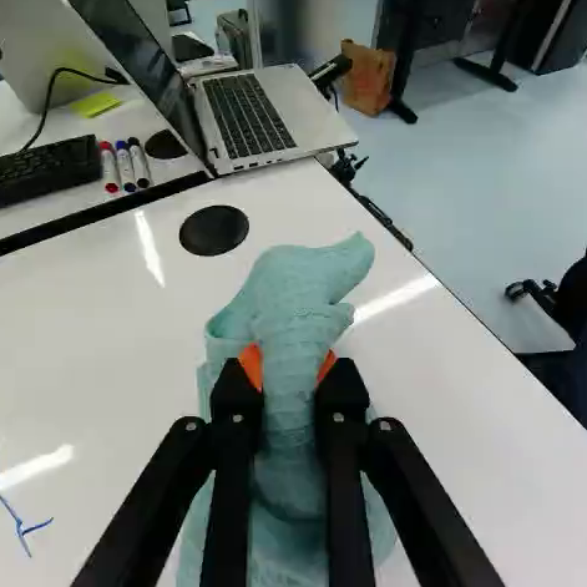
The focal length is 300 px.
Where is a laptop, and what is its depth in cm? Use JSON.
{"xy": [264, 116], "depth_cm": 49.3}
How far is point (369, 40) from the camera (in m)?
2.04
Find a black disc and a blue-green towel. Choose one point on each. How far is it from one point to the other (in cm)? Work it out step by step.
Black disc: pixel (217, 228), depth: about 38.1 cm
Blue-green towel: pixel (287, 309), depth: about 14.4 cm
Gap in the image plane: about 12.9 cm
Depth gap = 38.1 - 14.4 = 23.7 cm
Distance = sqrt(gap in the image plane^2 + depth gap^2) = sqrt(12.9^2 + 23.7^2) = 27.0 cm
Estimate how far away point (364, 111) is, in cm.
195.4
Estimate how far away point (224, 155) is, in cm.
43.5
